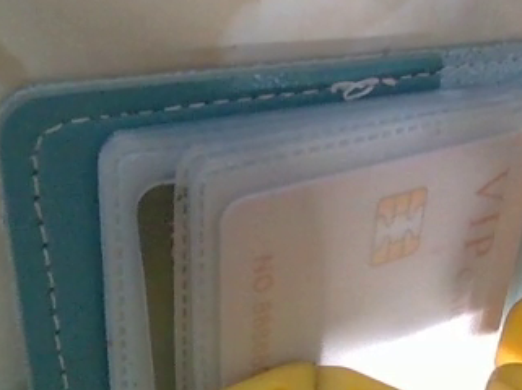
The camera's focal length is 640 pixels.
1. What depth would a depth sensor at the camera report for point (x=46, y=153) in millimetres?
68mm.
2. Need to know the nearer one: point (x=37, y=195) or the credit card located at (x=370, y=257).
Point (x=37, y=195).
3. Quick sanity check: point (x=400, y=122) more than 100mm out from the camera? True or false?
False.
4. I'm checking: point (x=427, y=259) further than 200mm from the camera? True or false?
False.
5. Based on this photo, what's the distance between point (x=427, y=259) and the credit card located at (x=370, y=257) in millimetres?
12mm.
